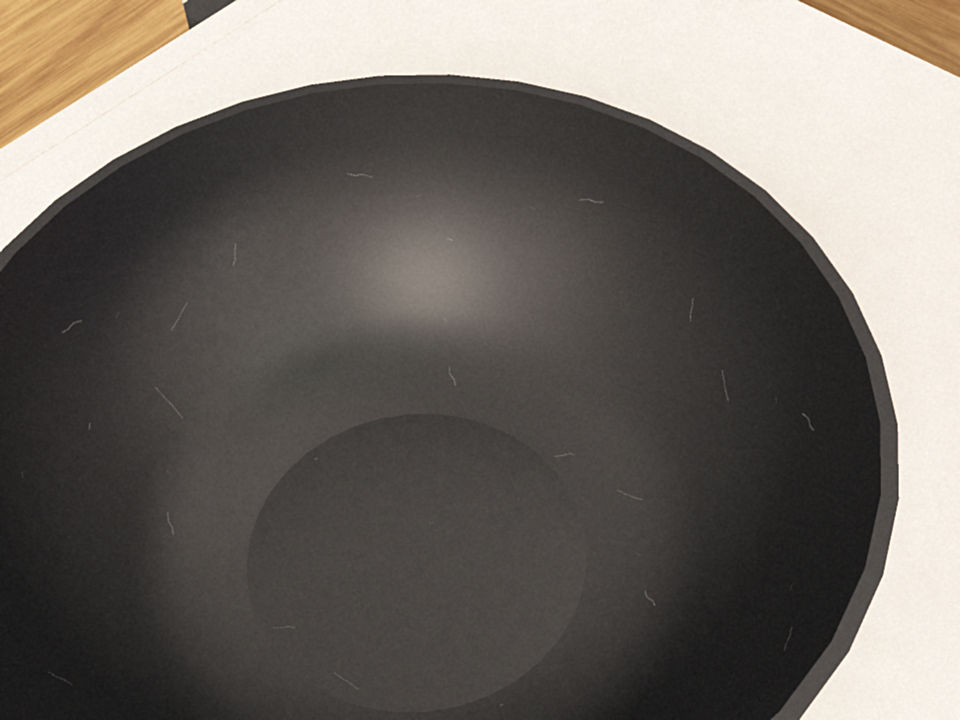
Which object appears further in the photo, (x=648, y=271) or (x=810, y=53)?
(x=810, y=53)

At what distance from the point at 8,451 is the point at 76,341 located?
30mm

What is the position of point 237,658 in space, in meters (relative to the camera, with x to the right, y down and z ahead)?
(-0.048, 0.060, 0.266)

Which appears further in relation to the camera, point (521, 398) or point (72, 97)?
point (72, 97)

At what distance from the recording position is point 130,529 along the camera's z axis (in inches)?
10.79

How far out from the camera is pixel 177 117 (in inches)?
14.73

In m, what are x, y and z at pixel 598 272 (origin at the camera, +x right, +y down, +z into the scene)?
(0.026, -0.020, 0.298)

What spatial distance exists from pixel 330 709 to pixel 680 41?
225 mm

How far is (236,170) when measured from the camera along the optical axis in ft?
0.958

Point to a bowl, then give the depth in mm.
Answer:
[432,423], 302 mm

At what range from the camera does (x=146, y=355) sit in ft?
0.945

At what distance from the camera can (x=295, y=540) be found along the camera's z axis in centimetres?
28.4

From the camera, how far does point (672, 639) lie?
257 mm

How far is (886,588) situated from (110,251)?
0.581 ft

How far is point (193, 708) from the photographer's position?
0.252 meters

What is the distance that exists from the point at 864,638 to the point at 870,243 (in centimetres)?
11.1

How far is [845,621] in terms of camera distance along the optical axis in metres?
0.209

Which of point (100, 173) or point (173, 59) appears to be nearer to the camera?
point (100, 173)
